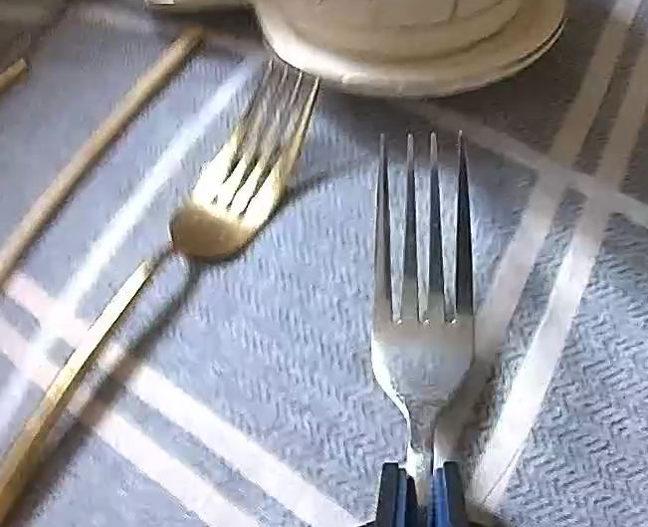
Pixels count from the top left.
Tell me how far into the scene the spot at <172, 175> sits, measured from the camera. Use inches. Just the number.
7.5
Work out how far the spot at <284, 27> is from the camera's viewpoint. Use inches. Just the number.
7.1
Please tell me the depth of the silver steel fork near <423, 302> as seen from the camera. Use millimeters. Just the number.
146
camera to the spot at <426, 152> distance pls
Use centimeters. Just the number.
17.6
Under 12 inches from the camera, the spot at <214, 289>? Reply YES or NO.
YES
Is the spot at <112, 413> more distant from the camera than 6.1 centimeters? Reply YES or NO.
YES
